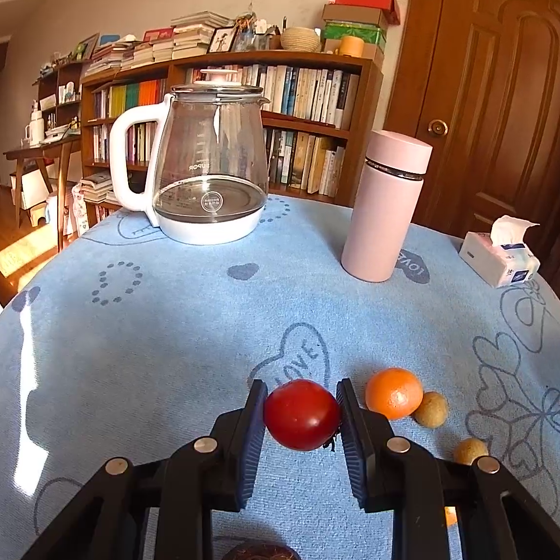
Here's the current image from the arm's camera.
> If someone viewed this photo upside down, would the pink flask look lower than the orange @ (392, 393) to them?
Yes
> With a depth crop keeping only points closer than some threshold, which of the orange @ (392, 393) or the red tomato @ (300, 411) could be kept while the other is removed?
The red tomato
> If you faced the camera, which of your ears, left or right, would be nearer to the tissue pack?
Left
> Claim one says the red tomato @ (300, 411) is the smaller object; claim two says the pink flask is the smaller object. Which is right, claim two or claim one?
Claim one
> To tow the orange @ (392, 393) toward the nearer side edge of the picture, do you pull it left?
No
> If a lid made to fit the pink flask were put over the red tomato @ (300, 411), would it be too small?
No
